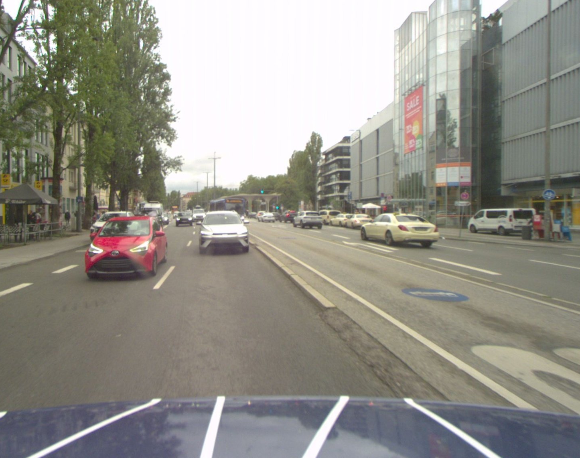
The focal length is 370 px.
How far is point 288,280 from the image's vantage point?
8.41m

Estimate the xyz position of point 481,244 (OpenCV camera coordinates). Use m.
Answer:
(10.21, 0.82, 22.86)

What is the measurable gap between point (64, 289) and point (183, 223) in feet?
99.8

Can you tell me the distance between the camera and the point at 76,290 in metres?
7.43

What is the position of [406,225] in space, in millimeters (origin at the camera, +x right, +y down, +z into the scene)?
(4728, -173, 16864)

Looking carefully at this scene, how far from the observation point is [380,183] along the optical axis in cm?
7402

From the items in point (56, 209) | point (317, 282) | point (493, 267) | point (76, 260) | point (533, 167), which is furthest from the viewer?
point (533, 167)

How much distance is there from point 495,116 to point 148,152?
35553mm

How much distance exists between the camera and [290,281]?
8.26 m

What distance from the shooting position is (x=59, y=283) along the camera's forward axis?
8084mm

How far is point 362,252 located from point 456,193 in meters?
33.2

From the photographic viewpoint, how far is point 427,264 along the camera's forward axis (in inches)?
522

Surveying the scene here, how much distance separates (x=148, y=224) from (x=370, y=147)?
7550 cm

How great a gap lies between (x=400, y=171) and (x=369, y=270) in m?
41.4

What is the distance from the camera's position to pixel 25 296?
6.73m

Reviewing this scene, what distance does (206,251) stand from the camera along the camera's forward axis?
474 inches

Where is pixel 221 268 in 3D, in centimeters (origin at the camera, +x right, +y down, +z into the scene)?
(-204, 112, 1023)

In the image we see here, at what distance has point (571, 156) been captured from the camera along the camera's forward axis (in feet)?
104

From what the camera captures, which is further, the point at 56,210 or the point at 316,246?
the point at 56,210

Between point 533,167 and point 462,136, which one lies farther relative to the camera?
point 462,136

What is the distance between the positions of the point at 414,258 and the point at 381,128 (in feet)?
207

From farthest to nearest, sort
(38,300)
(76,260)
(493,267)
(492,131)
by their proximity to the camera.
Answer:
1. (492,131)
2. (493,267)
3. (76,260)
4. (38,300)

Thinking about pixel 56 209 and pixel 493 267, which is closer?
pixel 493 267
